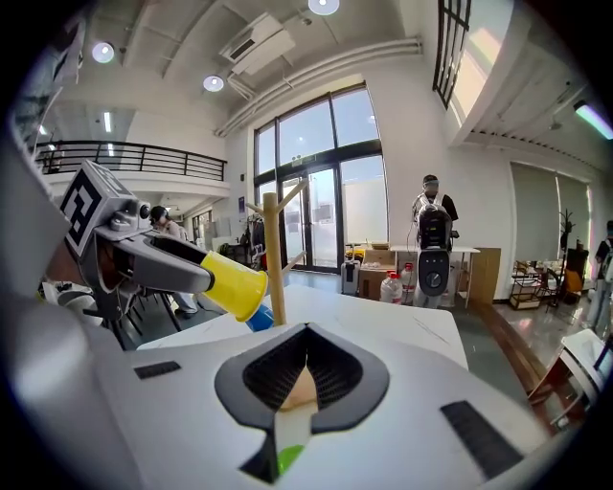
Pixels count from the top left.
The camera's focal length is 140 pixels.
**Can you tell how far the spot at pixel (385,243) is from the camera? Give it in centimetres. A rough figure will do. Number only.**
213

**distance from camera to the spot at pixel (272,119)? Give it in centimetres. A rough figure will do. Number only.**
341

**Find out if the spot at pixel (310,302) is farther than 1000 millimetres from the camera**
No

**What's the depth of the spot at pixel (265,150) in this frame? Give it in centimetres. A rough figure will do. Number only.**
373

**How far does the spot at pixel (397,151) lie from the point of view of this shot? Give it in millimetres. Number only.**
1990

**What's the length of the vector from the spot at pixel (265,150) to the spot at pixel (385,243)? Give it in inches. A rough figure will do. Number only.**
160

